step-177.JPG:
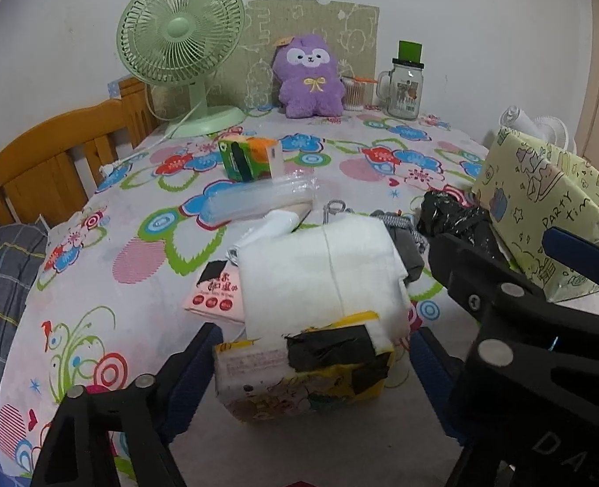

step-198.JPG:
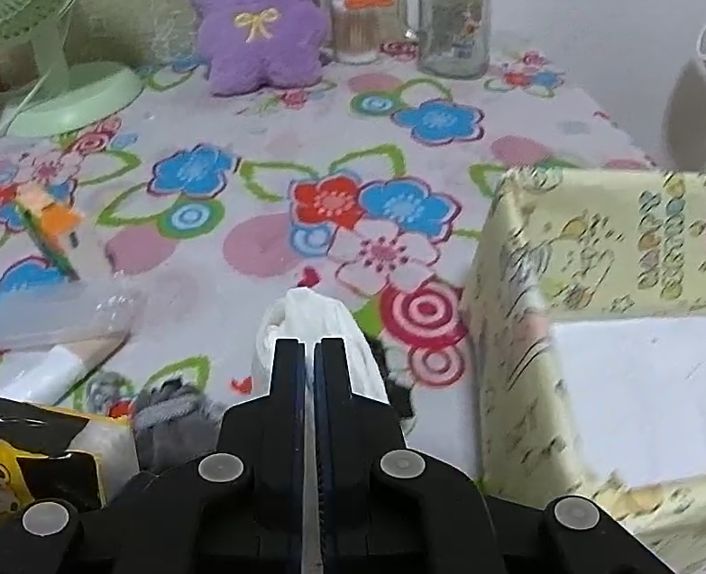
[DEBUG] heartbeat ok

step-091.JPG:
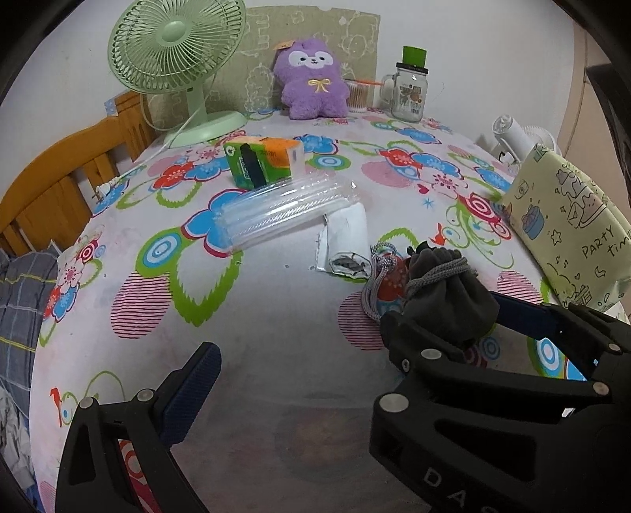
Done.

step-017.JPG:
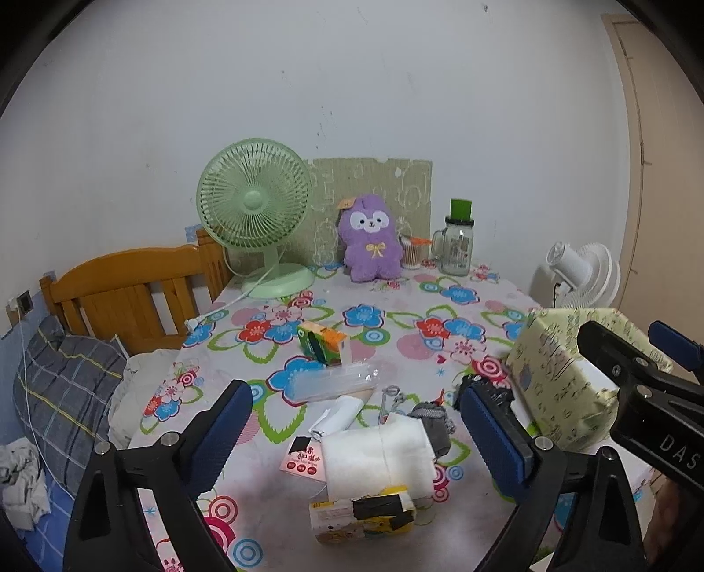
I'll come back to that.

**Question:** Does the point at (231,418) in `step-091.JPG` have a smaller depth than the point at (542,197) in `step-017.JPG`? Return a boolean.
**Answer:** True

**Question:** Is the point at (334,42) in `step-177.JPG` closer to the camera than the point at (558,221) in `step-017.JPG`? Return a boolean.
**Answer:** True

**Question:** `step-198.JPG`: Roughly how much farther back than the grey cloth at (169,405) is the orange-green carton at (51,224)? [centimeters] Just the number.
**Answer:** 7.1

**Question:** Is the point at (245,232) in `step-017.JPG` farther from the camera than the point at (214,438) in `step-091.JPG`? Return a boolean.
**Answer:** True

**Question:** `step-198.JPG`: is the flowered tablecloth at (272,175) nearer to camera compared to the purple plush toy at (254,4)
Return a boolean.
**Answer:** True

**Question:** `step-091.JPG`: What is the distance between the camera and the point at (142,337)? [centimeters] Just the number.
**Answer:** 12.2

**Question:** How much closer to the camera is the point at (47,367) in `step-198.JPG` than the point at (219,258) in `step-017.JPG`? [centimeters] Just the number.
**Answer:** 37.9

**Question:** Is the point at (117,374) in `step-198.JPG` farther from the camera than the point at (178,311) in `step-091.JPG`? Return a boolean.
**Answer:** True

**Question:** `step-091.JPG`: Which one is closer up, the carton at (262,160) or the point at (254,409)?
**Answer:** point at (254,409)

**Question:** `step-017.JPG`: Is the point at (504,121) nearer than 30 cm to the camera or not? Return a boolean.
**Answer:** False

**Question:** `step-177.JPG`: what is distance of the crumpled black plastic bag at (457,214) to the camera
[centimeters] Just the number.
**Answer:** 19.4

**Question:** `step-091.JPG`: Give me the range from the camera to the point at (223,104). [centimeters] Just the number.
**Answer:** 43.5

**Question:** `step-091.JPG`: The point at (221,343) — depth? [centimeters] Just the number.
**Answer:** 12.4

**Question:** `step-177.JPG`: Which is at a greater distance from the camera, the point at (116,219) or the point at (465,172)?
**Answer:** point at (465,172)

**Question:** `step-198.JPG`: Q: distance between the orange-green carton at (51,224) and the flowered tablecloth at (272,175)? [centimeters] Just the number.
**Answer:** 18.1

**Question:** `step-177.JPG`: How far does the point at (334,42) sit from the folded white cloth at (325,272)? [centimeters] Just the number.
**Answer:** 63.8

